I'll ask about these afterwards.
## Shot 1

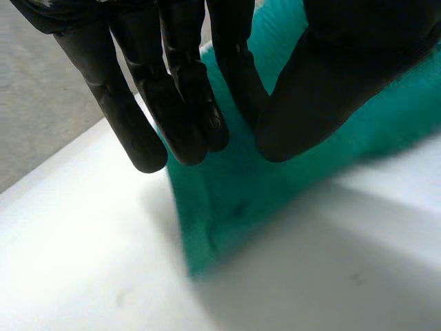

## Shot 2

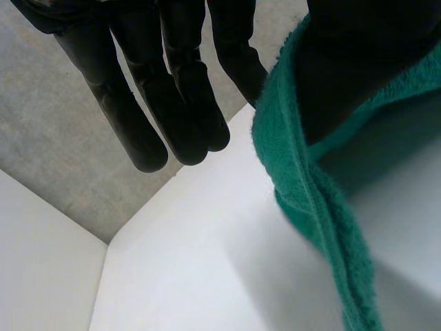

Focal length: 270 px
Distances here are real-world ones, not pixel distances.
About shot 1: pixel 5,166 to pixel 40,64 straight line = 0.21m
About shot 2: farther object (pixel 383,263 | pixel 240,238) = Pixel 240,238
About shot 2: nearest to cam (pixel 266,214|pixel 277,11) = Pixel 266,214
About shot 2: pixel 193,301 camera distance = 0.30m
